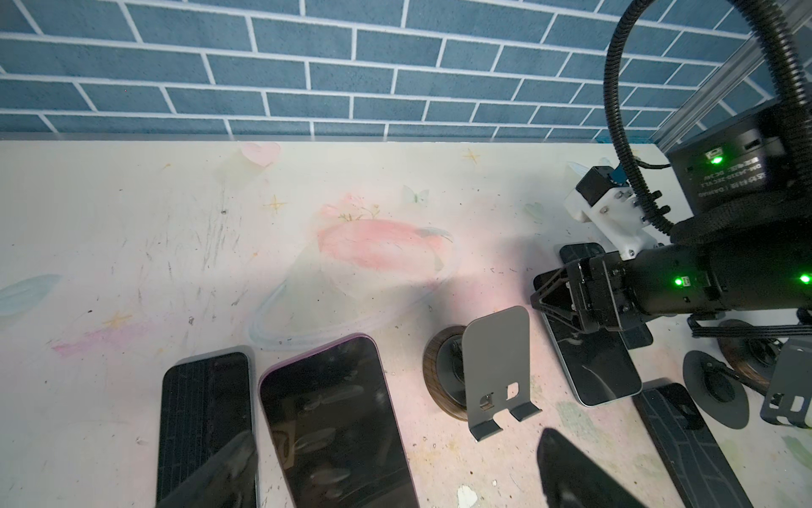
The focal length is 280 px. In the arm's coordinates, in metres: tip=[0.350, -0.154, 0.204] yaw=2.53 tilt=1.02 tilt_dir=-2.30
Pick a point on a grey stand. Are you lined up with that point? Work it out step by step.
Grey stand: pixel (497, 334)
Where the gripper would land if it went straight down: (363, 453)
Offset right in the image ~ 0.110 m
Offset up in the image ~ 0.080 m
Image right, in the arm's axes = (cos(yaw), sin(yaw)) = (cos(2.53), sin(2.53)) = (-0.819, 0.574)
Image up, in the arm's axes = (-sin(yaw), cos(yaw)) = (-0.574, -0.819)
Move = offset right * image right + offset up * image up = 0.110 * (-0.819, 0.574) + 0.080 * (-0.574, -0.819) = (-0.136, -0.002) m
Goal = tip + move = (0.350, -0.154) + (-0.136, -0.002) = (0.214, -0.156) m
Distance to move = sqrt((-0.136)**2 + (-0.002)**2) = 0.136 m
Lined up (within 0.02 m)? 0.136 >= 0.02, so no
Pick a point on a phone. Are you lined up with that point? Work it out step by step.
Phone: pixel (325, 401)
Where the gripper would land if it went straight down: (363, 453)
Offset right in the image ~ -0.025 m
Offset up in the image ~ 0.025 m
Image right, in the arm's axes = (cos(yaw), sin(yaw)) = (cos(2.53), sin(2.53)) = (-0.819, 0.574)
Image up, in the arm's axes = (-sin(yaw), cos(yaw)) = (-0.574, -0.819)
Move = offset right * image right + offset up * image up = -0.025 * (-0.819, 0.574) + 0.025 * (-0.574, -0.819) = (0.006, -0.035) m
Goal = tip + move = (0.350, -0.154) + (0.006, -0.035) = (0.356, -0.189) m
Distance to move = sqrt(0.006**2 + (-0.035)**2) = 0.036 m
Lined up (within 0.02 m)? 0.036 >= 0.02, so no
